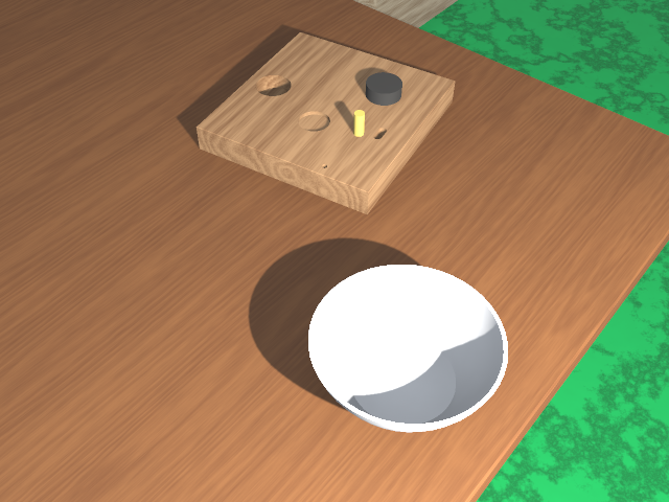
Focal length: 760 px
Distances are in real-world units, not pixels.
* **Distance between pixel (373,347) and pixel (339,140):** 23.1 cm
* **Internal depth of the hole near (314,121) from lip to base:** 0.4 cm
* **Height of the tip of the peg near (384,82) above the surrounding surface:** 1.4 cm
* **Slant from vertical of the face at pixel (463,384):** 34°
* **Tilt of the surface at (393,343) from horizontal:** 0°
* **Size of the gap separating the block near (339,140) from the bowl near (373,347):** 11.8 cm
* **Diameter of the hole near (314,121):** 3.2 cm
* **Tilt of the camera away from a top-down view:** 42°
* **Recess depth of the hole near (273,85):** 1.6 cm
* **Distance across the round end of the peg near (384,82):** 3.7 cm
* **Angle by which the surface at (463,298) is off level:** 68°
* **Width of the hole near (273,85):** 3.7 cm
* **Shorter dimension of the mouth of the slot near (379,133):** 0.9 cm
